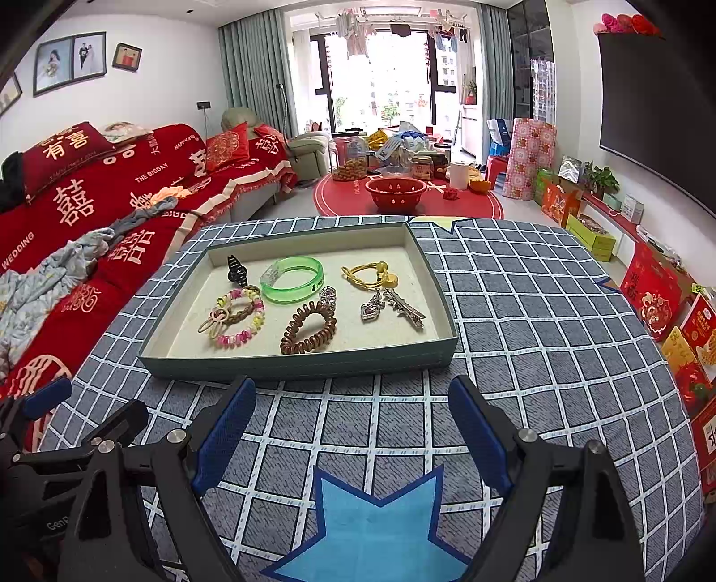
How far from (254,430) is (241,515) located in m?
0.070

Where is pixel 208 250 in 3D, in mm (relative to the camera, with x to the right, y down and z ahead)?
(-209, -82, 362)

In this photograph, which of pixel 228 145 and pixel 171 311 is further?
pixel 228 145

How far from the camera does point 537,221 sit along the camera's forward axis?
1673mm

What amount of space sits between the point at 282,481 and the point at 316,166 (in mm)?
2566

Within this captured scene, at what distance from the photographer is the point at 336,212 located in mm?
802

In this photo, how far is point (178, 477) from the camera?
5.1 cm

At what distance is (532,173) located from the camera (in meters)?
1.857

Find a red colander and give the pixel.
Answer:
[396,193]

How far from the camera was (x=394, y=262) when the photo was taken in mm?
342

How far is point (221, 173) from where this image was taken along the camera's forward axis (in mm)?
1509

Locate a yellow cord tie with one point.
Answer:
[369,274]

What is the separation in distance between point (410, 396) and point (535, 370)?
0.117 m

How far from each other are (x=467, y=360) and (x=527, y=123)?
2561 mm

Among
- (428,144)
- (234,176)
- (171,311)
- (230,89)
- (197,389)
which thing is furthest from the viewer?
(230,89)

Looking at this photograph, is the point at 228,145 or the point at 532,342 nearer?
the point at 532,342

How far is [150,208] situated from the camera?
1.024 m

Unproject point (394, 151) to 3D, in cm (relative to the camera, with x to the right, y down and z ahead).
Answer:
(19.6, -69.6, 109.7)

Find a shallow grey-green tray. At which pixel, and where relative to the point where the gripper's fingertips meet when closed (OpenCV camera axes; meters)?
[296,367], offset (-0.043, 0.011, 0.078)

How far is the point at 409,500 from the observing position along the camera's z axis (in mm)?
140

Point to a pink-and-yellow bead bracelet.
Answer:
[233, 317]

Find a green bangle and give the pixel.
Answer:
[293,279]

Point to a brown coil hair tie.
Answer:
(309,329)
